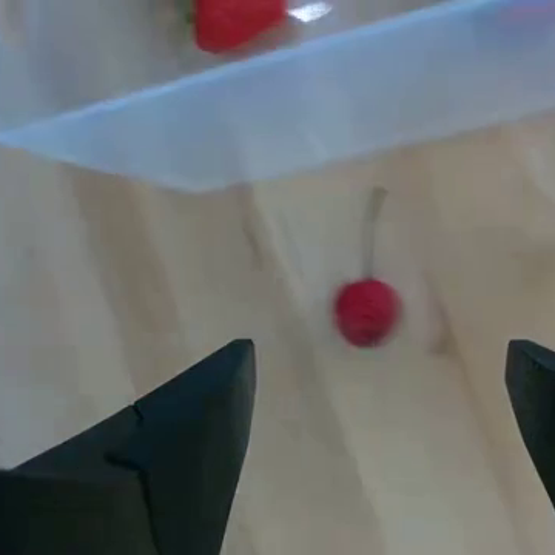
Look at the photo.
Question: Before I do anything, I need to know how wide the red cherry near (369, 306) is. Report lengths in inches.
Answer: 0.8 in.

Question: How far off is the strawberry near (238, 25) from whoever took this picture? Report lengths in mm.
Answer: 165 mm.

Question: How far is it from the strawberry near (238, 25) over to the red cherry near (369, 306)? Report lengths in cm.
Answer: 10.2 cm.

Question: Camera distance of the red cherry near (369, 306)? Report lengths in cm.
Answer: 16.8 cm.

